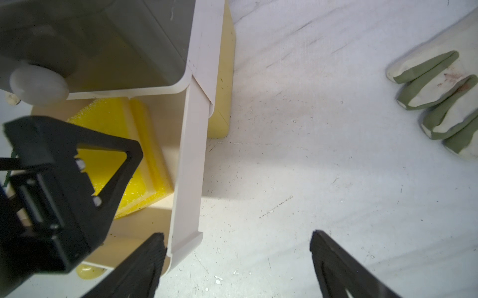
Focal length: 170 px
How far are the pincers' tips from the yellow sponge (cm)? Round it. Answer in JSON.
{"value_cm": 17}
